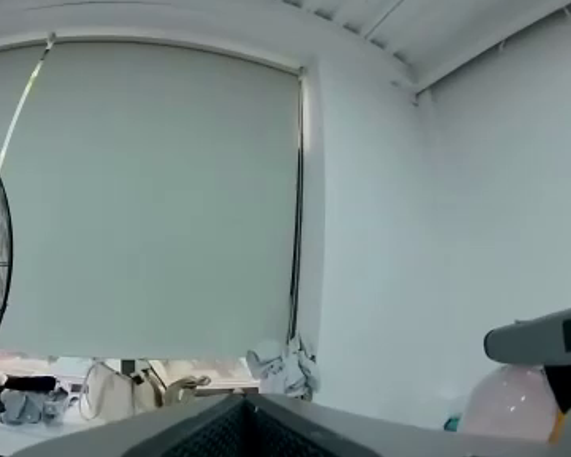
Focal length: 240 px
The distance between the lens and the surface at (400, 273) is 144.9 cm.
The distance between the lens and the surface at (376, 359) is 125.7 cm.
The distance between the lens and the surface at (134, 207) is 104.4 cm.
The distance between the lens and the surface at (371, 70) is 175.3 cm.
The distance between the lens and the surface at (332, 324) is 114.9 cm.
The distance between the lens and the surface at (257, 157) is 142.1 cm.
